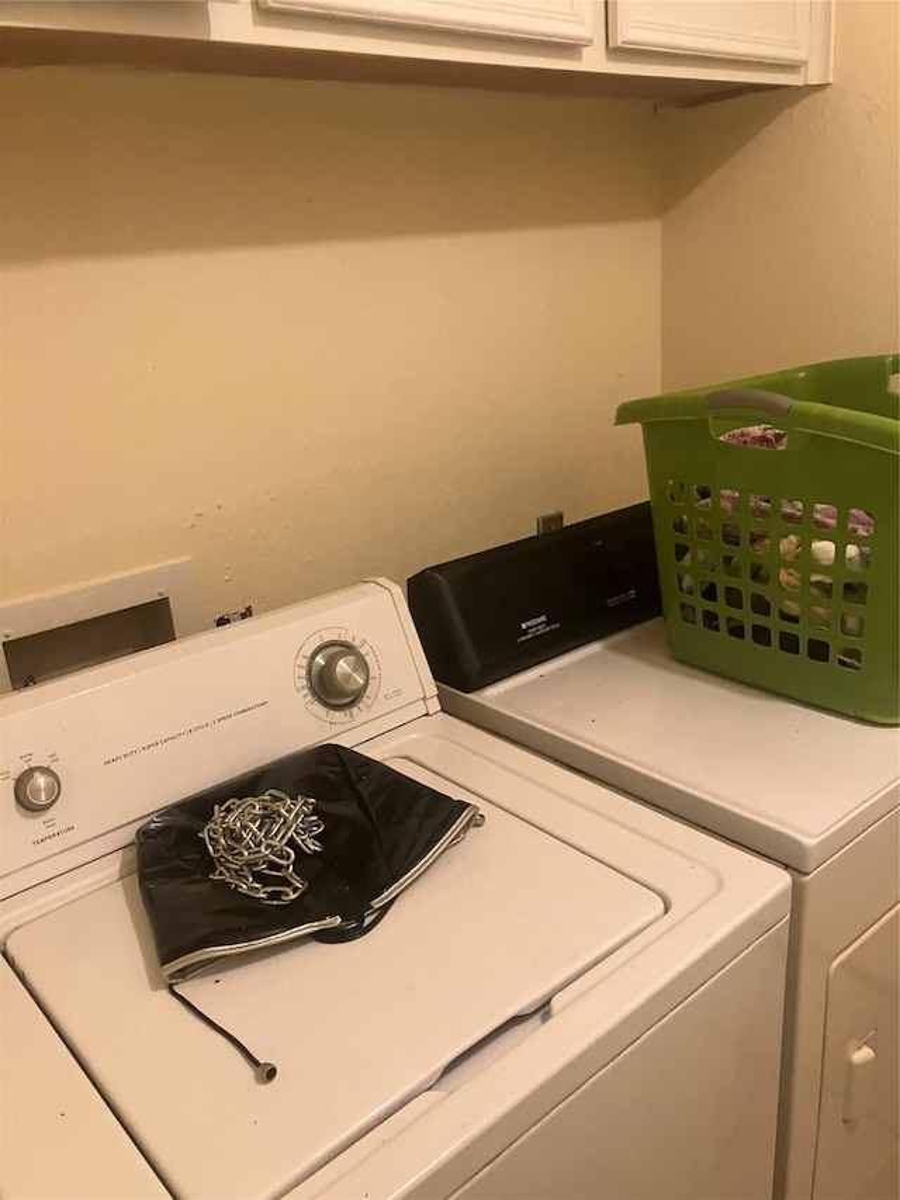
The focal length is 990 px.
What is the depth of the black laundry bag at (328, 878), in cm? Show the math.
Edge pixels: (140, 895), (478, 809)
Actual size: about 30.1 cm
Size in pixels = sqrt((478 - 140)^2 + (895 - 809)^2) = 349 px
Distance = focal length * actual size / size in pixels = 990 * 30.1 / 349 = 85.4 cm
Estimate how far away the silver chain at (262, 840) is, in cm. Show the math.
Edge pixels: (199, 834), (321, 834)
Actual size: about 10.6 cm
Size in pixels = 321 - 199 = 122 px
Distance = focal length * actual size / size in pixels = 990 * 10.6 / 122 = 86.0 cm
